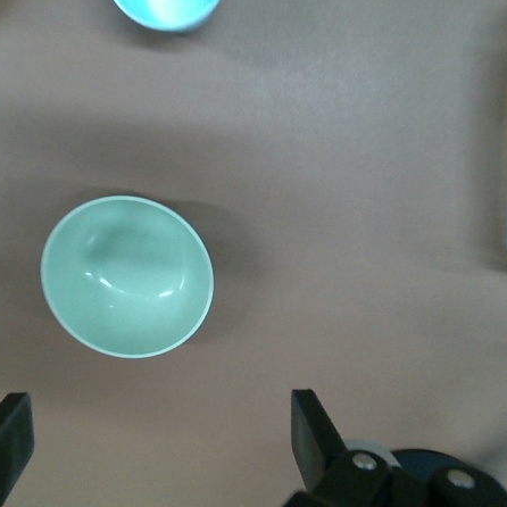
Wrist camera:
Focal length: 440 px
What left/right and up/down correction puts the bowl at pixel (125,265) dead ahead of the jaws? -> Just 4.6 cm to the left and 0.7 cm up.
would 10 cm of forward travel leave the gripper short of the bowl at pixel (125,265) -> yes
